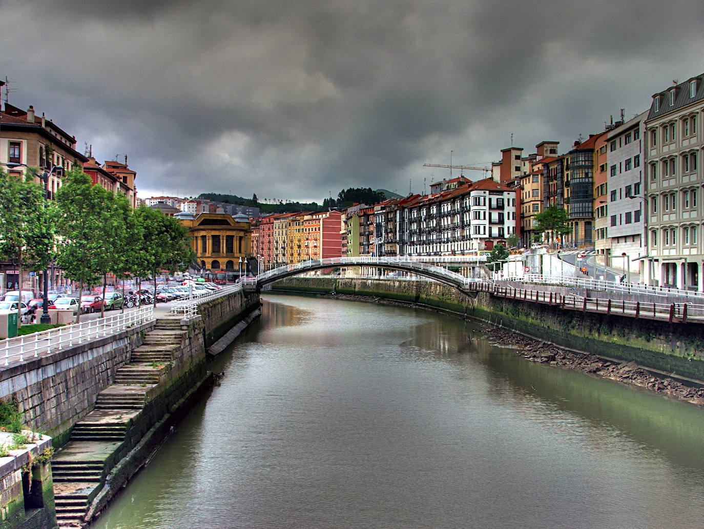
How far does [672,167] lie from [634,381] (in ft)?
73.8

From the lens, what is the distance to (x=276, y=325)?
64.6m

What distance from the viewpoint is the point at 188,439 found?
22.9 metres

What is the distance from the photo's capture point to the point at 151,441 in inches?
832

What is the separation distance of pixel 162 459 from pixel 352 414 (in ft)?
28.3

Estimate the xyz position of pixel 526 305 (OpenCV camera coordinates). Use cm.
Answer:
(1432, 336, 5069)

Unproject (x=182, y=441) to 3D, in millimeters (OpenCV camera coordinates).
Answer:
(-6265, 6501, 22781)

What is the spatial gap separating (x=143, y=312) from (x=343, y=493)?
15.9 m

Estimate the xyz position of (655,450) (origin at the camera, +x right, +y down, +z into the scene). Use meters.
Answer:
(10.91, 6.69, 22.20)

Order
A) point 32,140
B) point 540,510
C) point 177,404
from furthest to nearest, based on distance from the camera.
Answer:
point 32,140, point 177,404, point 540,510

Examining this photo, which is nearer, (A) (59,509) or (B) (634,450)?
(A) (59,509)

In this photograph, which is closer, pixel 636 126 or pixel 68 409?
pixel 68 409

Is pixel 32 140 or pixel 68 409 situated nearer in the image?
pixel 68 409

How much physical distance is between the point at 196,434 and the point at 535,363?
23.5 metres

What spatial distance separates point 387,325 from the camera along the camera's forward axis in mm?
63344

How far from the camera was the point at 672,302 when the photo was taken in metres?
33.5

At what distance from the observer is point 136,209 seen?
2112 inches

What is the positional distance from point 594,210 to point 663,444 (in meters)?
54.5

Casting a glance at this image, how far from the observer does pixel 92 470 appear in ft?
54.2

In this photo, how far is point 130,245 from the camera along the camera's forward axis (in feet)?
135

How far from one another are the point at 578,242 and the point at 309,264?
3453 centimetres

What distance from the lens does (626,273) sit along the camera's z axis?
5453 cm

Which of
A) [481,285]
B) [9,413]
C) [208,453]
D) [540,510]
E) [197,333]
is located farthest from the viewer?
[481,285]
